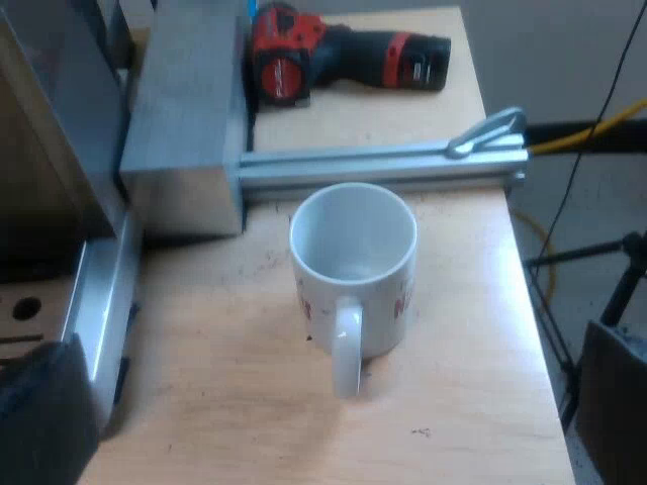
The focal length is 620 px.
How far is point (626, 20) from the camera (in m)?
1.286
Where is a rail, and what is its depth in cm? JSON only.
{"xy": [384, 162], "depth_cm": 51.3}
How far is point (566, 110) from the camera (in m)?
1.467
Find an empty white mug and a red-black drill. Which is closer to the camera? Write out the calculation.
Empty white mug: at (354, 263), depth ≈ 45.3 cm
Red-black drill: at (344, 56), depth ≈ 59.9 cm
Comparison: 45.3 < 59.9
Answer: empty white mug
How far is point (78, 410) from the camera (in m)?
0.095
